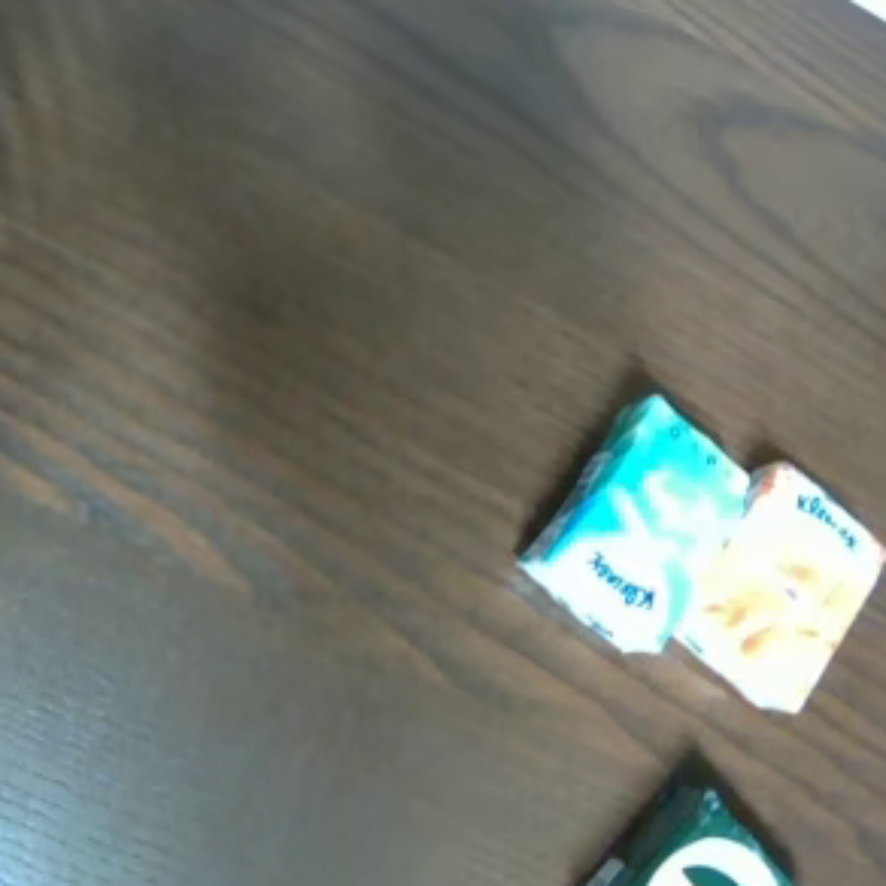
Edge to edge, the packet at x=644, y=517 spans 48 mm.
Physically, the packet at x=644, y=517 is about 78 mm in length.
